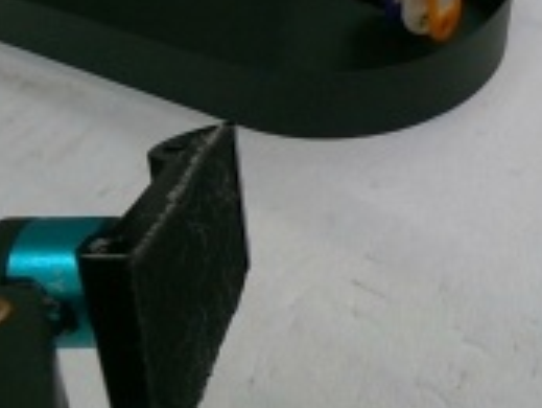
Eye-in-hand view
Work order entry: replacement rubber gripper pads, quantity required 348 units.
(1) The spot at (x=314, y=26) or the tray near (x=208, y=95): which one is nearer the camera? Tell me briefly.
Solution: It looks like the tray near (x=208, y=95) is nearer.
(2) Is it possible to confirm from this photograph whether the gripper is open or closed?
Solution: No, only one black gripper pad is clearly visible, so whether the gripper is open or closed cannot be confirmed.
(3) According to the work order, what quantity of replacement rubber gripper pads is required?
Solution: The work order requires 348 units of replacement rubber gripper pads.
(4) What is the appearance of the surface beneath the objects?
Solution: A whitish, lightly textured surface
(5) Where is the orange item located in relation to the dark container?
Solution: The orange item is inside the dark container, near its rounded end.
